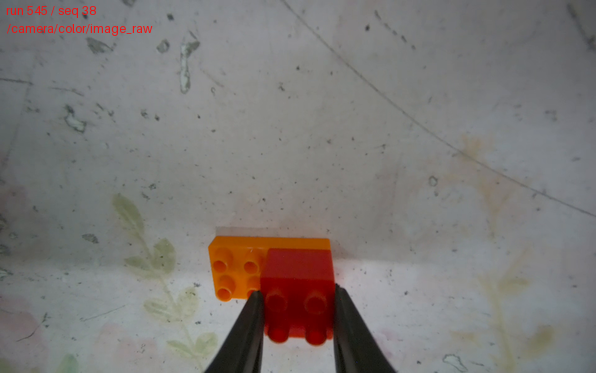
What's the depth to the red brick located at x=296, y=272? 9.1 cm
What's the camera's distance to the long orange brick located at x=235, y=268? 10.9 cm
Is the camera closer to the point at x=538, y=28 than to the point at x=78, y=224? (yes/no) yes
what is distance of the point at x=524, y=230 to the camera 10.3 cm
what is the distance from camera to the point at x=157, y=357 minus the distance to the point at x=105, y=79 5.2 cm
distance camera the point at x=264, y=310 8.9 cm
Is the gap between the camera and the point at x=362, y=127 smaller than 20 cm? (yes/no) yes
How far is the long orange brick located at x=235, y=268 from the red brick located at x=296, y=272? 3.7 cm
